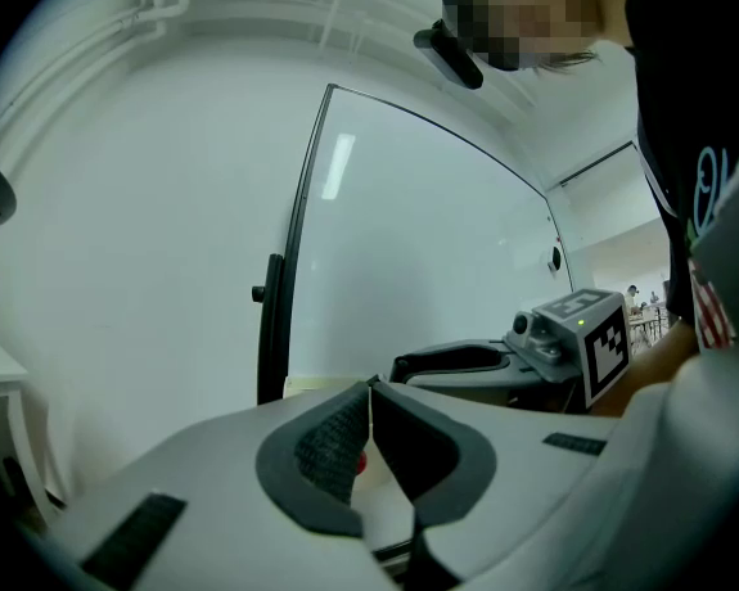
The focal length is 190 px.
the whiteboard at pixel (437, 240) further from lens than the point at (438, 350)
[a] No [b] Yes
[b] Yes

